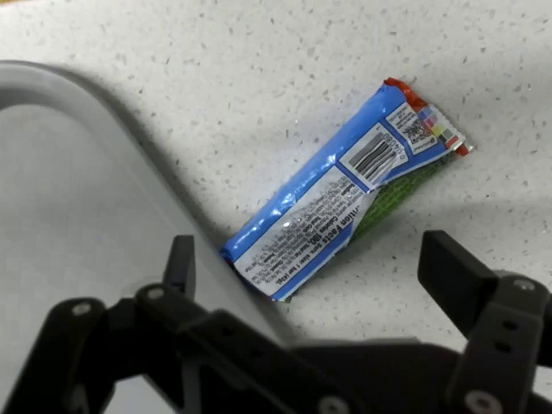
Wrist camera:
Q: The white barcode label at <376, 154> is where the grey tray at <21, 214> has to end up. Which way does it move, left or right?
A: right
Q: In terms of width, is the white barcode label smaller than 1 centimeter?
A: no
